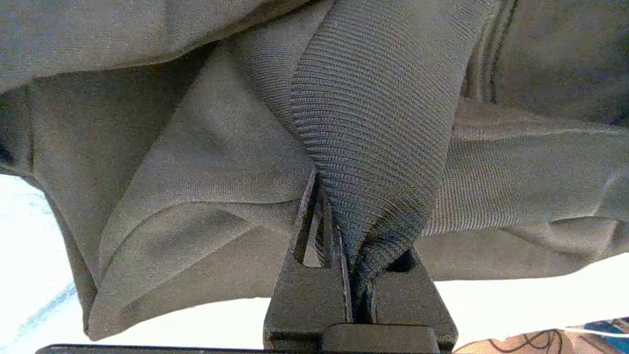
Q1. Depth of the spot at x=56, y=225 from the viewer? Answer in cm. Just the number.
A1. 18.7

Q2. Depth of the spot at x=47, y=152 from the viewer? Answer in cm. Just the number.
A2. 15.5

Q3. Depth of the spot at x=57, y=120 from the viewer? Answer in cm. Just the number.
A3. 15.2

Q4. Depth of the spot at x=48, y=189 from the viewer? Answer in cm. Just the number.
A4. 16.1

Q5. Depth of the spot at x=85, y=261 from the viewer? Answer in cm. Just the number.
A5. 16.9

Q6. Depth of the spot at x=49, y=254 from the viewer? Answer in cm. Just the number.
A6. 18.9

